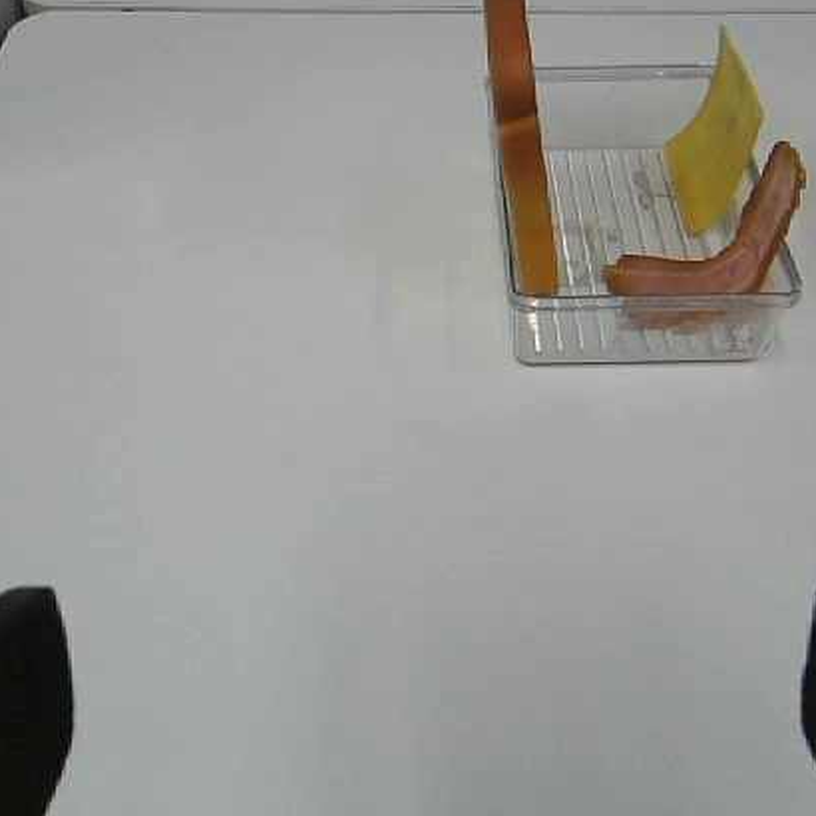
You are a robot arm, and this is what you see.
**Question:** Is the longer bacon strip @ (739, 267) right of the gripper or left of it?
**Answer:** right

